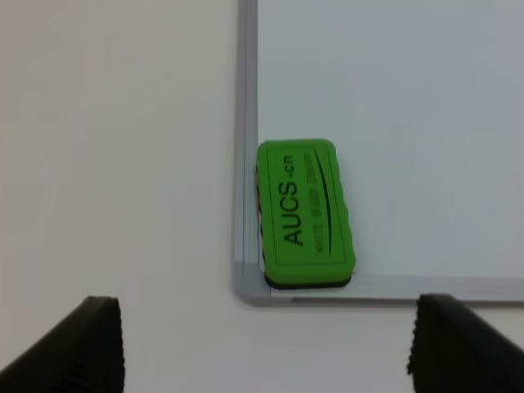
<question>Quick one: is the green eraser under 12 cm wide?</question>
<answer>yep</answer>
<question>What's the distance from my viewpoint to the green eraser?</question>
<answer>39.6 cm</answer>
